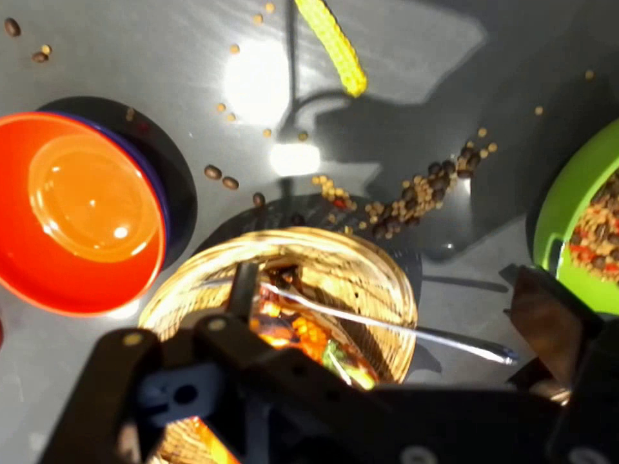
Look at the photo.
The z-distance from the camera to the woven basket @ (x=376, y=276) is 28.7 centimeters.
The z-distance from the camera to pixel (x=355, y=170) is 32.6 centimeters.
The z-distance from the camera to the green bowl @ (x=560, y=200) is 25.6 centimeters.
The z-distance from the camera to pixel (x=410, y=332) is 29.6 centimeters.
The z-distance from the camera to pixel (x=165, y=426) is 11.4 centimeters.
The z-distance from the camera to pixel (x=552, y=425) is 8.5 centimeters.
